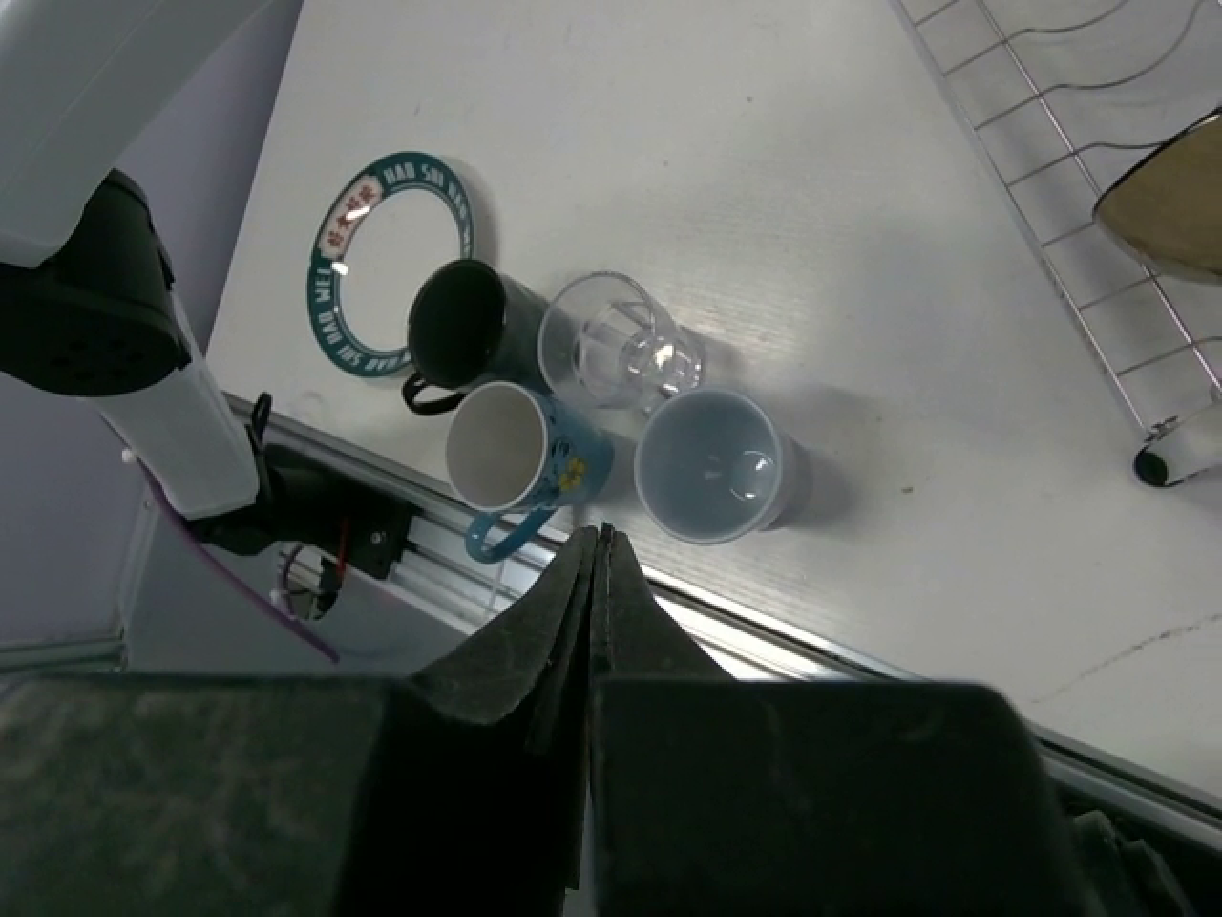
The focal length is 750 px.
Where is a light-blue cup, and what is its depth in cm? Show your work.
Position in the image: (524, 453)
Edges: (459, 495), (577, 414)
Apparent size = √((577 - 459)² + (495 - 414)²) = 143 px
True size ≈ 9.1 cm
Depth = focal length · true size / apparent size = 750 · 9.1 / 143 = 47.7 cm
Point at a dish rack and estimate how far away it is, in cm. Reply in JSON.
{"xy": [1066, 90], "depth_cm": 42.2}
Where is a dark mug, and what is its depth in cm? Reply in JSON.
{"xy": [472, 323], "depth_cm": 56.6}
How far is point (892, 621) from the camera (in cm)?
44.0
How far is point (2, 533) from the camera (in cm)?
72.6
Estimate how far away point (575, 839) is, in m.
0.075
